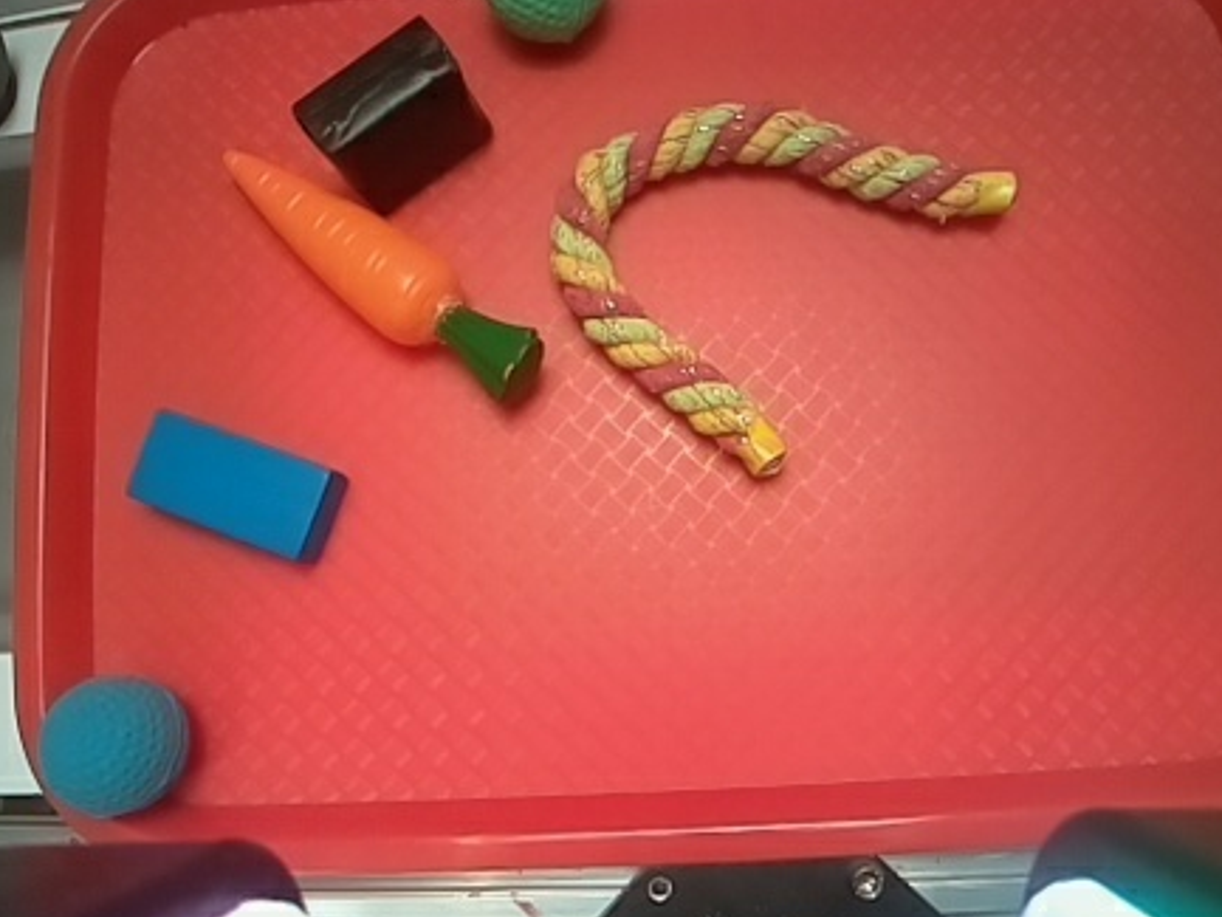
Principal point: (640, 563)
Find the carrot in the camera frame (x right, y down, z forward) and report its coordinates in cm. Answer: (-8.4, -8.8, 27.9)
